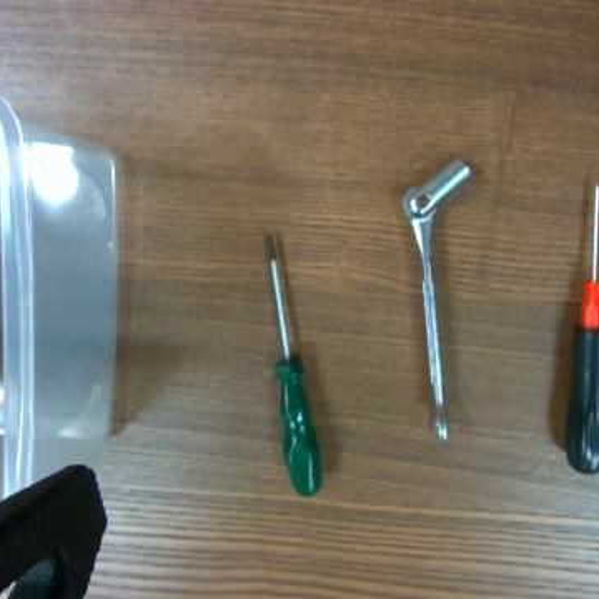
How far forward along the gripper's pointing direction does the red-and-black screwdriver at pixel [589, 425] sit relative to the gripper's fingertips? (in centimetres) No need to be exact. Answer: 15cm.
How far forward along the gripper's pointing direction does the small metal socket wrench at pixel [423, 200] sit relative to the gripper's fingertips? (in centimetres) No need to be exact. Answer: 19cm.
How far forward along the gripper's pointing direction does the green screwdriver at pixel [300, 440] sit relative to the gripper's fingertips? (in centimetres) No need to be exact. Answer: 15cm.
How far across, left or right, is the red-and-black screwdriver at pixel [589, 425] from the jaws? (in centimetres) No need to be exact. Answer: Right 11cm.
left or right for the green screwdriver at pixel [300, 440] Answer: Left.
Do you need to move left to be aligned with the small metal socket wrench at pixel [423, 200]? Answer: No.
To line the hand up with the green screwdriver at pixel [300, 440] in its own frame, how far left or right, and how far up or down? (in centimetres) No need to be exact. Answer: Left 3cm and down 11cm.
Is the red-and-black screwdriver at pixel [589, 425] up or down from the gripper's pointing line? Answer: Down.
